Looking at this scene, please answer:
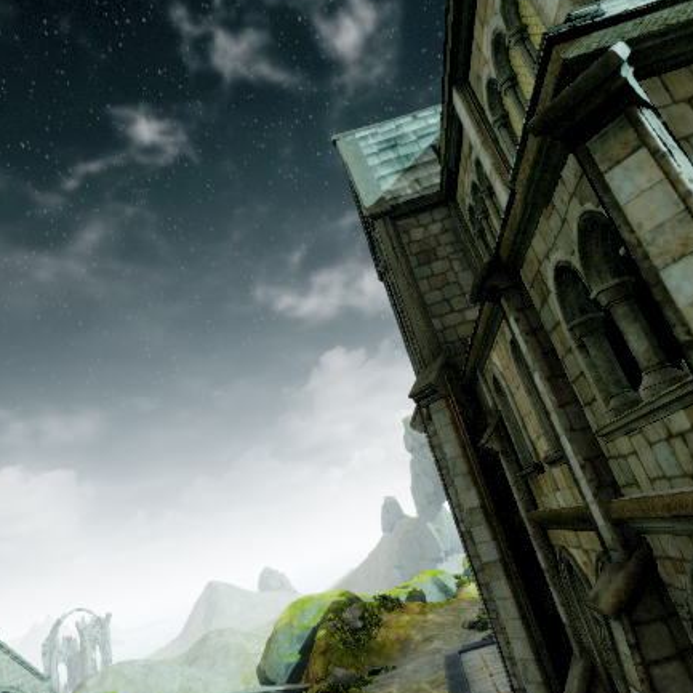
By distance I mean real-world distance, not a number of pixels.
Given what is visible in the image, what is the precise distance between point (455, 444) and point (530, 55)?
8.50 m

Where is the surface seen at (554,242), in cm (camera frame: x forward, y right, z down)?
(576, 235, -119)

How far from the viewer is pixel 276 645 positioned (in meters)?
28.8

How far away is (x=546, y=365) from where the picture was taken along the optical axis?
673 centimetres

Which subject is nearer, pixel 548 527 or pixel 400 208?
pixel 548 527

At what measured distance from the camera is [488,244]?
45.5ft

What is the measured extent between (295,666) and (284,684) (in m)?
0.99

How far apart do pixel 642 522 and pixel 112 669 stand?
68.5 metres

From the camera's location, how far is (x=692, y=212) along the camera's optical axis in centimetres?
341

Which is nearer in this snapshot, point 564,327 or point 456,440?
point 564,327

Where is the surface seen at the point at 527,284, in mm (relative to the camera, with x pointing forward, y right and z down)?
(7036, 2487, -874)

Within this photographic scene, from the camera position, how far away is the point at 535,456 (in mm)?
9448

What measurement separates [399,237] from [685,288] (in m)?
12.2

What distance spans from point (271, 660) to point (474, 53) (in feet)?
98.9

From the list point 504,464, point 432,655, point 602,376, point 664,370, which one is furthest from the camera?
point 432,655

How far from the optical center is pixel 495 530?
474 inches

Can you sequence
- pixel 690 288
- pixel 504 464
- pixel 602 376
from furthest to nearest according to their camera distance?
pixel 504 464 → pixel 602 376 → pixel 690 288

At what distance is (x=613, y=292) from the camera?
16.8ft

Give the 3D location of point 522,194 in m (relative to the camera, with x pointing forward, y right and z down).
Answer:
(5.64, 1.95, -1.70)

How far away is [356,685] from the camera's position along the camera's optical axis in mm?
21254

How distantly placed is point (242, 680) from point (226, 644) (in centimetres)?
751

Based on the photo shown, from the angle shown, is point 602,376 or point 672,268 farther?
point 602,376

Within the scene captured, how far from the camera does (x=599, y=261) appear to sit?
17.0 feet
